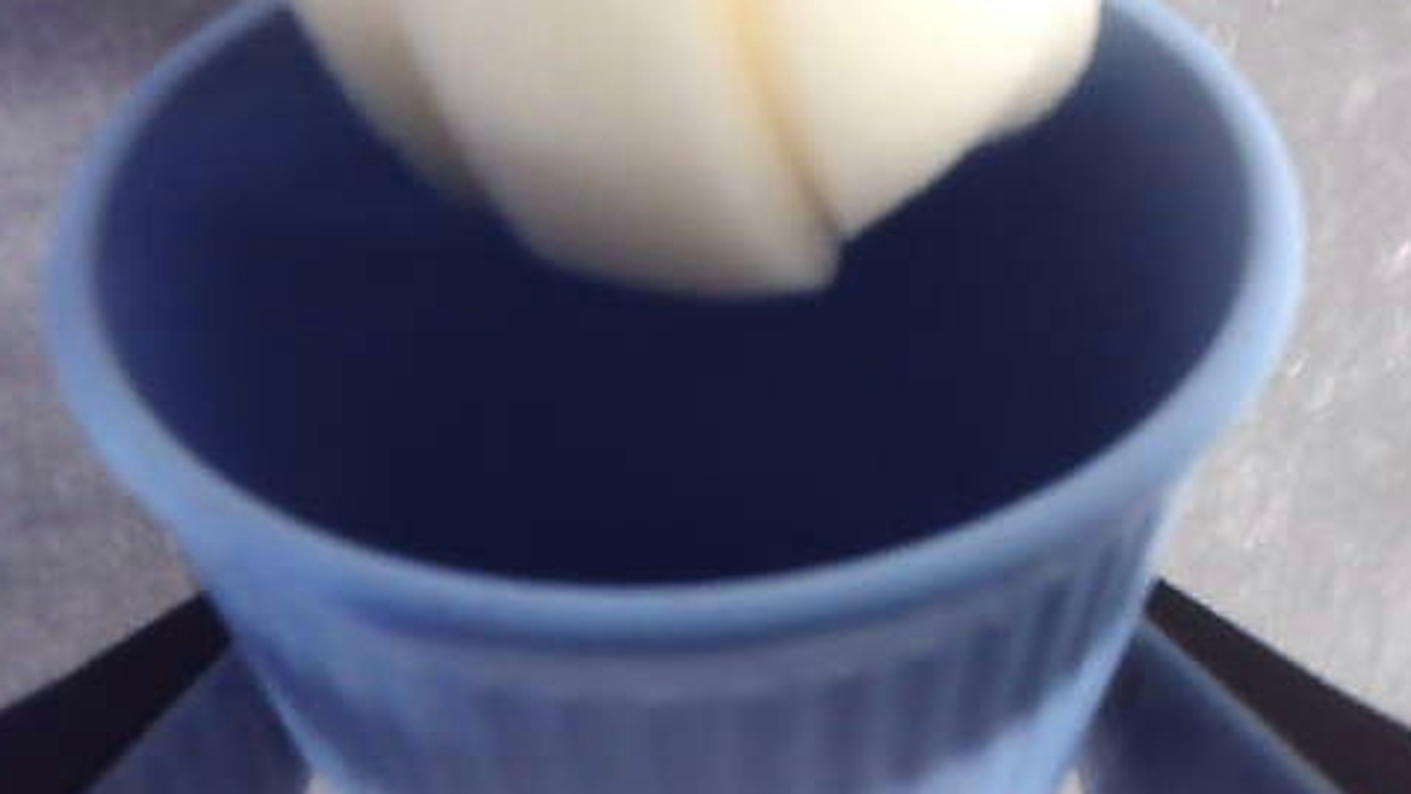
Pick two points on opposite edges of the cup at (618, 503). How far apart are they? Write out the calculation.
True size ≈ 5.5 cm
Endpoints: (154, 510), (1175, 496)
Size in pixels = √((1175 - 154)² + (510 - 496)²) = 1021 px
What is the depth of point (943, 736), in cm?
7.8
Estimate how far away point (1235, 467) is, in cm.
40.9
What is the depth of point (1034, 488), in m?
0.120
